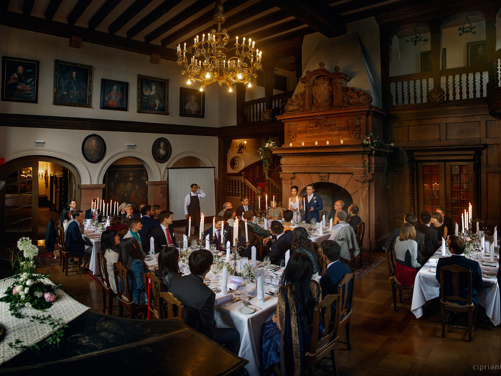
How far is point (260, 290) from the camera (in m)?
3.703
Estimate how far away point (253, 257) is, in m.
4.777
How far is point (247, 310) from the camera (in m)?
3.484
